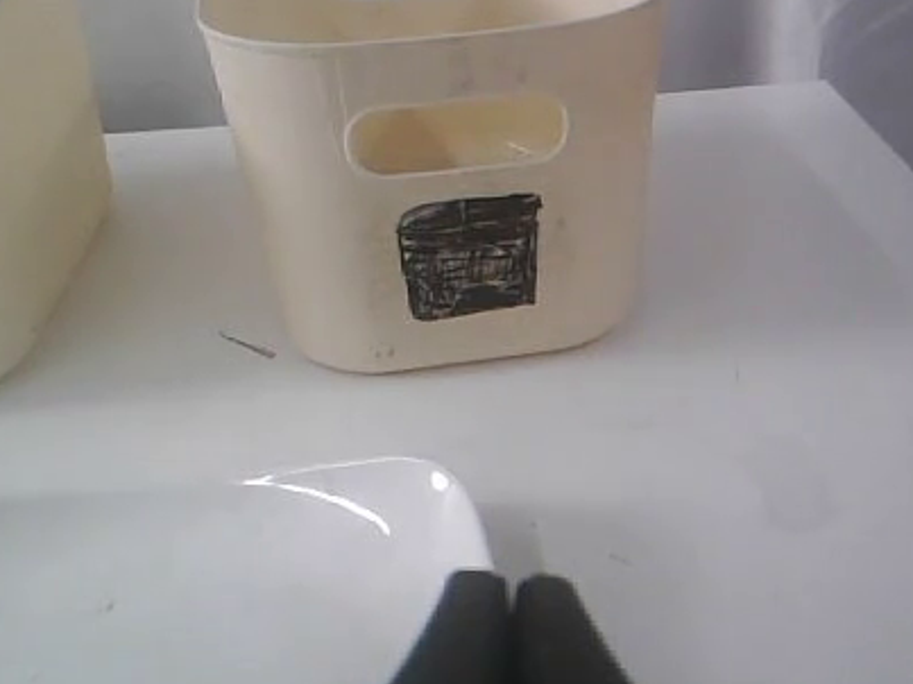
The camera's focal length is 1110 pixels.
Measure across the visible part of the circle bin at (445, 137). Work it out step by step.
True span ≈ 15.1 cm
Edges: (236, 147), (651, 109)
Apparent span = √((651 - 236)² + (147 - 109)²) = 417 px
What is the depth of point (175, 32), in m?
0.740
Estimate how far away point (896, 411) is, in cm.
42.0
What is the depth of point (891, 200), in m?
0.567
